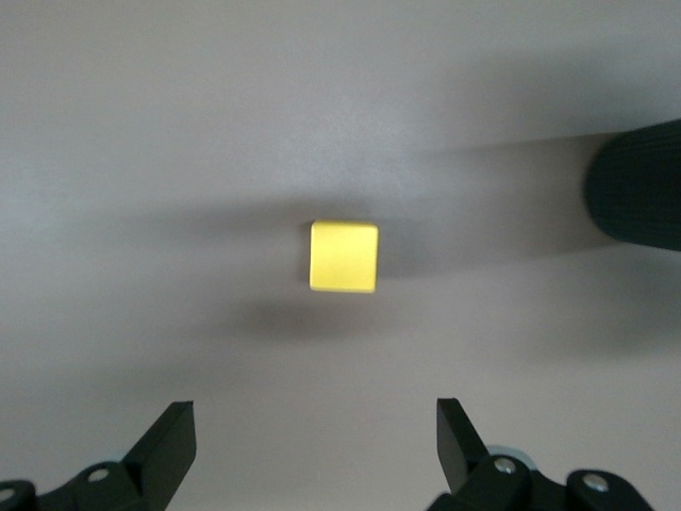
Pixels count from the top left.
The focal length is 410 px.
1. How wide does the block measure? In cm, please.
about 5.1 cm
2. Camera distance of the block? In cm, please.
about 30.7 cm
